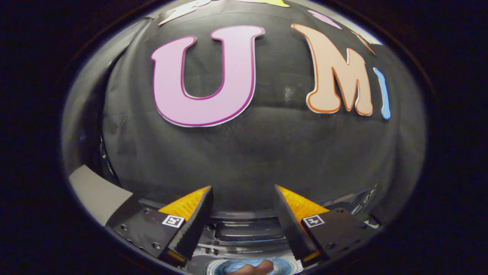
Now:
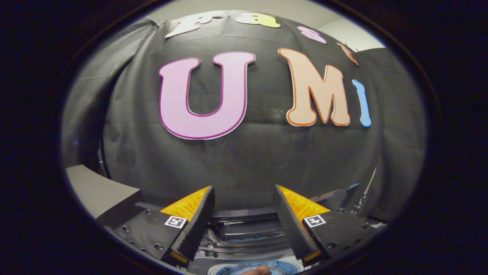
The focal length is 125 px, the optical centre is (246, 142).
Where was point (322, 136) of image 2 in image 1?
[344, 125]
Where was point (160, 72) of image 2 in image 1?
[152, 56]
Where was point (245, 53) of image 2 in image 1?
[251, 27]
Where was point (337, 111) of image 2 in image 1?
[361, 98]
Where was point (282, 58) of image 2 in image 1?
[297, 34]
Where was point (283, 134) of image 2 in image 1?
[300, 121]
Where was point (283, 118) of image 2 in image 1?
[301, 102]
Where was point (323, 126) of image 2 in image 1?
[346, 115]
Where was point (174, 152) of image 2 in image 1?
[173, 141]
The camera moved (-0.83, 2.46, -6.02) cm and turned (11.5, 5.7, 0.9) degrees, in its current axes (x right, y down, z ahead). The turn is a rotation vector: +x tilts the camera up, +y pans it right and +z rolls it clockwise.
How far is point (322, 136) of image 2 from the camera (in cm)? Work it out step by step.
In image 1: (344, 125)
Lens distortion: too large to triangulate
Depth ≈ 34.6 cm
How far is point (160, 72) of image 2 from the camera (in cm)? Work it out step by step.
In image 1: (152, 56)
Lens distortion: too large to triangulate
Depth ≈ 28.1 cm
